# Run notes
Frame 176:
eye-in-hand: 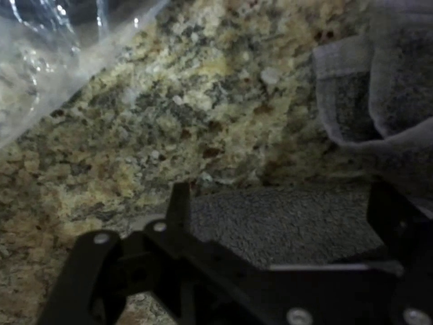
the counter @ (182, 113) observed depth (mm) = 184
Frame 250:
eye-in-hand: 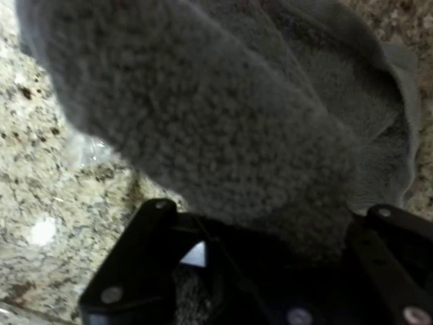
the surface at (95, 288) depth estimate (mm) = 85
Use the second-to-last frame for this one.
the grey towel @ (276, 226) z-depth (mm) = 184
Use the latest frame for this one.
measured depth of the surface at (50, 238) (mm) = 350
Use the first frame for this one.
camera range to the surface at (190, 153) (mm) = 192
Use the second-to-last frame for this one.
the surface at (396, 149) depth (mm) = 154
